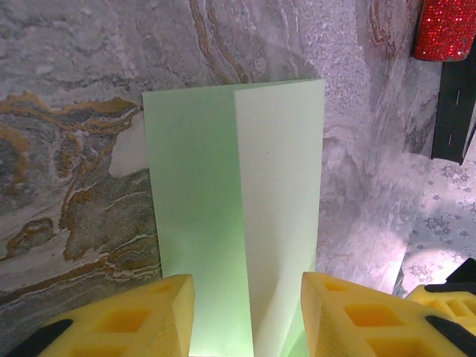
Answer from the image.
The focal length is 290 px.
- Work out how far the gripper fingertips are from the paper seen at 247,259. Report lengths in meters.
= 0.017
